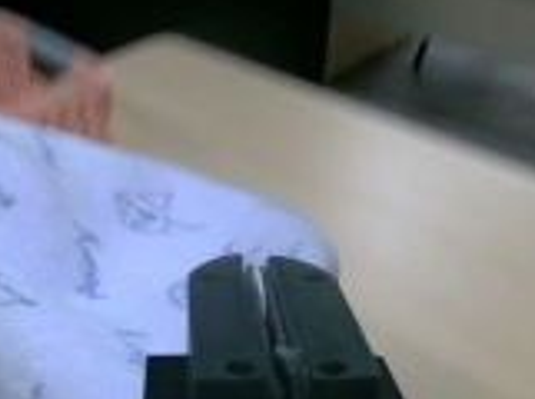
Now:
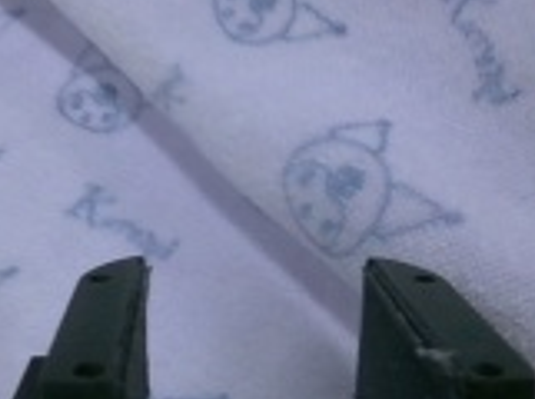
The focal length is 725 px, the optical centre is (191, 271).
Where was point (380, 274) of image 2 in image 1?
on the gripper
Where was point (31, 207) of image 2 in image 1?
out of view
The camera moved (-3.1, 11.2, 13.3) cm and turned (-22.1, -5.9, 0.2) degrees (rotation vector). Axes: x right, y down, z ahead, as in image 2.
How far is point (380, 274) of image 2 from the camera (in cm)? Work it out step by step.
In image 1: it moves with the camera, so can't triangulate
Depth by eye: about 9.4 cm
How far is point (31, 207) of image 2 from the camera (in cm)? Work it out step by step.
In image 1: out of view, so can't triangulate
Depth by eye: about 15.7 cm
